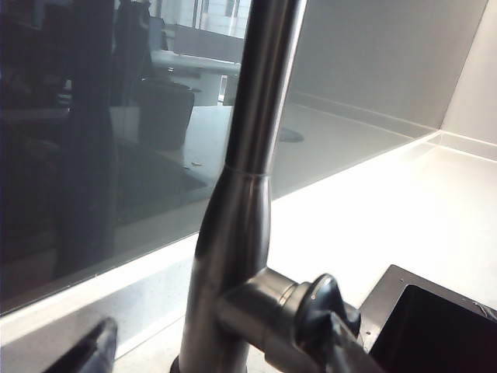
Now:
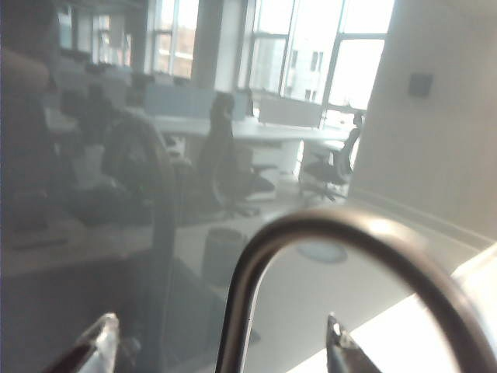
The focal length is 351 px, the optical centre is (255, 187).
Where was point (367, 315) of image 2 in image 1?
[353, 162]
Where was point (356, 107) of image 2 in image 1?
out of view
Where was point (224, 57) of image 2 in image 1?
out of view
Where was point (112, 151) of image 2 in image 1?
out of view
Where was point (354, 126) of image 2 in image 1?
out of view
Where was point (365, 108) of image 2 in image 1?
out of view
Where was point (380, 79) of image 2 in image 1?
out of view
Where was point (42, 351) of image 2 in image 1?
out of view
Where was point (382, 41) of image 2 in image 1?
out of view
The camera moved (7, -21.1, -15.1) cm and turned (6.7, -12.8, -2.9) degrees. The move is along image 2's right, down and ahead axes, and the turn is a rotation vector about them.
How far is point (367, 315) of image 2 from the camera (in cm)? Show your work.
Same point in image 1: (353, 162)
Lens distortion: small
Corrected for the turn = (353, 162) rotated by (-6.7, 12.8, 2.9) degrees = (445, 210)
Shift in y = 210 - 315 = -105 px
Pixels from centre = 210 - 187 = 23 px
Depth = (focal length * move down - pixels from centre * move ahead) / shift = (351 * (-21.1) - 23 * (-15.1)) / (-105) = (-7406.1 - (-347.3)) / (-105) = -7058.8 / (-105) = 67.2 cm
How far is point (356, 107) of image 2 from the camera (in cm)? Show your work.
Same point in image 1: out of view, so can't triangulate
Depth by eye ≈ 44.2 cm
